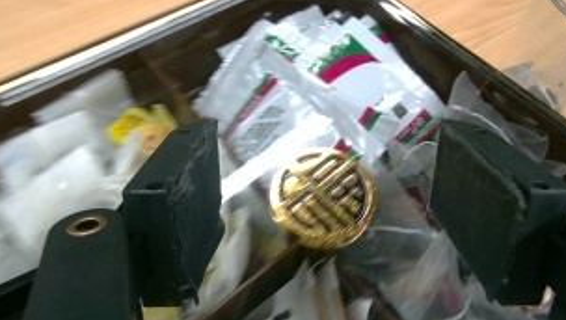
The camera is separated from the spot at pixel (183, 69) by 22 cm.
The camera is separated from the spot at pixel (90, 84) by 19 cm.
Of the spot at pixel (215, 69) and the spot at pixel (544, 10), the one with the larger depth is the spot at pixel (215, 69).
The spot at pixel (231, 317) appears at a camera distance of 14 cm.
